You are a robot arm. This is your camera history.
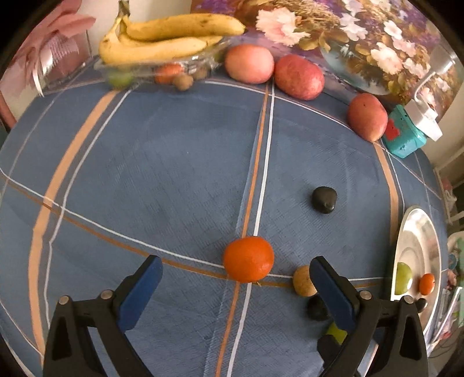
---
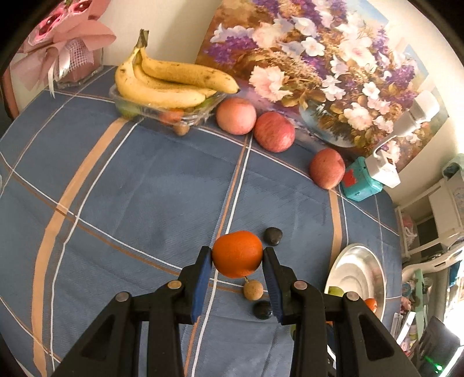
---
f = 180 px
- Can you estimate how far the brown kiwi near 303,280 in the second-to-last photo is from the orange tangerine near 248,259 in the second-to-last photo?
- 52 millimetres
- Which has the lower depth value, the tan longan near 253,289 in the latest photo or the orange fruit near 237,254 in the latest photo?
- The orange fruit
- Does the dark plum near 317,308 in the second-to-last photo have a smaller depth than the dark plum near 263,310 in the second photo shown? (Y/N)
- Y
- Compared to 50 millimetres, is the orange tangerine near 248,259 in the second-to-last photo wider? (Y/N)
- N
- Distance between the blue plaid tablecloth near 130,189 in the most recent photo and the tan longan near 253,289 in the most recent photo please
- 199 millimetres
